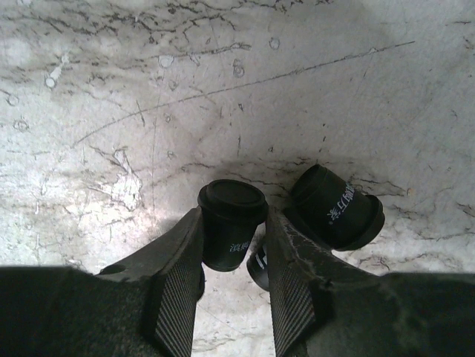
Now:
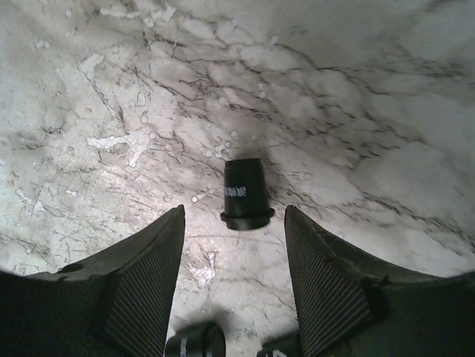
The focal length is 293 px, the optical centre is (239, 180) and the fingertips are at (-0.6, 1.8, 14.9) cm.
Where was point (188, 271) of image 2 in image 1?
[103, 193]
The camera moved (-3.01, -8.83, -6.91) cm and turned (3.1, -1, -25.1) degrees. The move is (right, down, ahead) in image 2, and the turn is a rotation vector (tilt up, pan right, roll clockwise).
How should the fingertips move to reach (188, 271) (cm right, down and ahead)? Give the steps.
Same point in image 1: (103, 193)
Lens distortion: small
Without the rotation = (103, 193) rotated by (-3.1, 1, 25.1) degrees = (113, 151)
Parallax in y = 151 - 271 = -120 px
Pixels from centre = 151 - 180 = -29 px
Depth = (focal length * move down - pixels from centre * move ahead) / parallax = (293 * (-8.83) - (-29) * (-6.91)) / (-120) = (-2587.19 - 200.39) / (-120) = -2787.58 / (-120) = 23.2 cm
Right of the camera = (x - centre x) * depth / focal length = (188 - 239) * 23.2 / 293 = -4.0 cm
Down from the camera = (y - centre y) * depth / focal length = (271 - 180) * 23.2 / 293 = 7.2 cm
Offset = (right, down, depth) - fingertips = (-4.0, 7.2, 23.2) - (-0.6, 1.8, 14.9) = (-3.4, 5.4, 8.3) cm
If I closed now, would that point be between the fingertips? no
